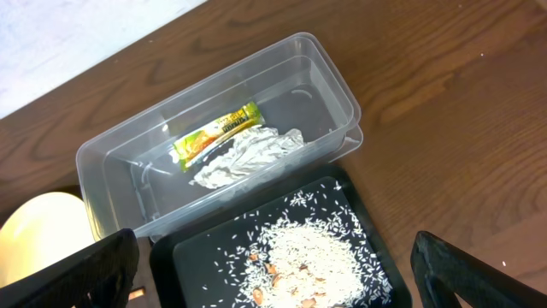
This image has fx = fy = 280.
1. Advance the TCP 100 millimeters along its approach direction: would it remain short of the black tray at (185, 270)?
Yes
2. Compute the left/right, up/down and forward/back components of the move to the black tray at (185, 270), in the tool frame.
The hand-frame displacement from the fingertips to the black tray at (185, 270) is 11.7 centimeters to the left, 22.7 centimeters down and 19.9 centimeters forward.
